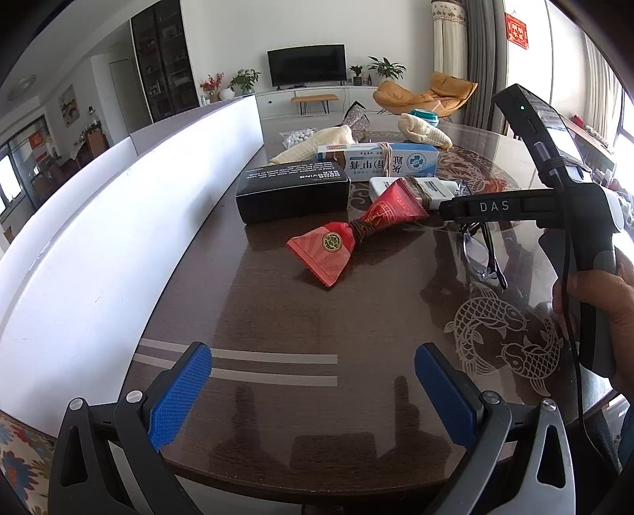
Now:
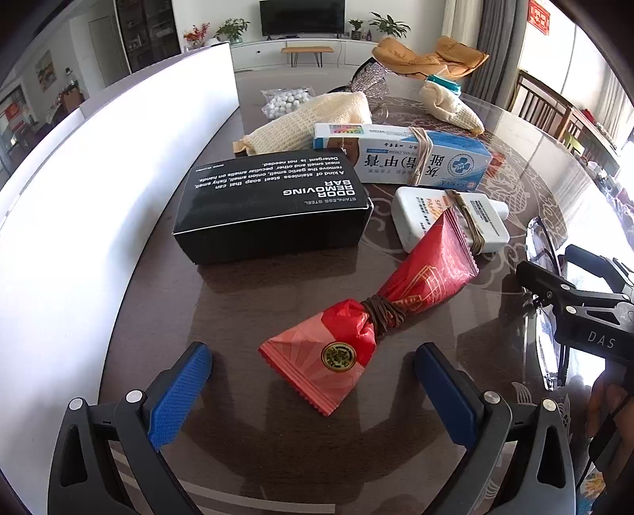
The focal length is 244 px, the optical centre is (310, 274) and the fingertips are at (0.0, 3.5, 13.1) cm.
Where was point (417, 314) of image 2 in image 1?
[380, 230]
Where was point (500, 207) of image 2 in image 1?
[449, 183]
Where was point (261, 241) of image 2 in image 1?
[287, 205]
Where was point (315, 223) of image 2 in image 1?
[318, 192]
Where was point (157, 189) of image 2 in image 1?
[213, 186]
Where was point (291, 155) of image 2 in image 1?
[304, 163]
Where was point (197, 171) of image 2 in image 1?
[247, 172]
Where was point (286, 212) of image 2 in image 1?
[301, 184]
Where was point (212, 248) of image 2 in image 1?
[258, 208]
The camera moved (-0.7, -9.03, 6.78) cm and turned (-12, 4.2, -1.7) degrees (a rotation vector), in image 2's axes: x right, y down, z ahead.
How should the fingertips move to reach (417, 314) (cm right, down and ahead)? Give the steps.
In image 1: (380, 230)
Lens distortion: small
Corrected for the turn = (380, 230) rotated by (12, -4.2, 1.7) degrees = (367, 178)
Parallax in y = 178 - 314 = -136 px
Pixels from centre = 178 - 274 = -96 px
Depth = (focal length · move down - pixels from centre · move ahead) / parallax = (244 · (-9.03) - (-96) · 6.78) / (-136) = (-2203.32 - (-650.88)) / (-136) = -1552.44 / (-136) = 11.4 cm
Right of the camera ≈ 5.4 cm
Down from the camera ≈ 2.0 cm
Offset = (right, down, depth) - fingertips = (5.4, 2.0, 11.4) - (0.0, 3.5, 13.1) = (5.4, -1.5, -1.7) cm
Would closing now pinch that exact spot? no
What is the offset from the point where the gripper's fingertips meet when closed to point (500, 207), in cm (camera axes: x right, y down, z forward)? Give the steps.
In image 1: (449, 183)
Lens distortion: too large to triangulate
Estimated depth ≈ 14.5 cm
Right of the camera ≈ 15.2 cm
Down from the camera ≈ -5.4 cm
Offset = (right, down, depth) - fingertips = (15.2, -5.4, 14.5) - (0.0, 3.5, 13.1) = (15.2, -8.9, 1.4) cm
Would closing now pinch that exact spot? no
